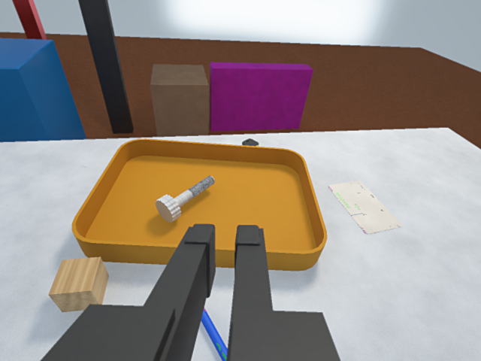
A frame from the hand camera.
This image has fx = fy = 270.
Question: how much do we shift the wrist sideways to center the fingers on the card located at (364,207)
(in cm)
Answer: Right 15.7 centimeters.

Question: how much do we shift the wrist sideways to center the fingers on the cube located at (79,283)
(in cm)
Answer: Left 12.1 centimeters.

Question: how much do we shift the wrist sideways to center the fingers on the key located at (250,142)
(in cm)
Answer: Right 1.1 centimeters.

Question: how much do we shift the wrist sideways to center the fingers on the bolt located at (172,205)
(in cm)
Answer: Left 7.0 centimeters.

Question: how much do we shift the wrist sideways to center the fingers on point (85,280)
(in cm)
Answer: Left 11.7 centimeters.

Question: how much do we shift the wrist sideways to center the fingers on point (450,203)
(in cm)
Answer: Right 28.1 centimeters.

